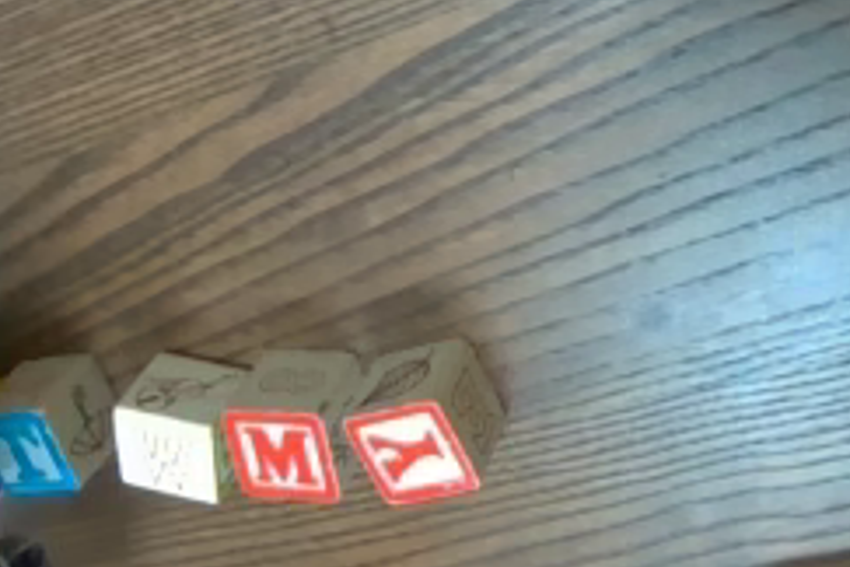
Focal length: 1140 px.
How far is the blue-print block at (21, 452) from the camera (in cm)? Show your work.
Real size: about 2.8 cm
Endpoints: (0, 414), (45, 494)
Size in the image = sqrt((45 - 0)^2 + (494 - 414)^2) = 92 px
Distance = focal length * real size / size in the image = 1140 * 2.8 / 92 = 34.7 cm
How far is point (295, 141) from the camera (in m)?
0.303
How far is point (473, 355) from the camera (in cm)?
31.8
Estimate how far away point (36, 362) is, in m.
0.360
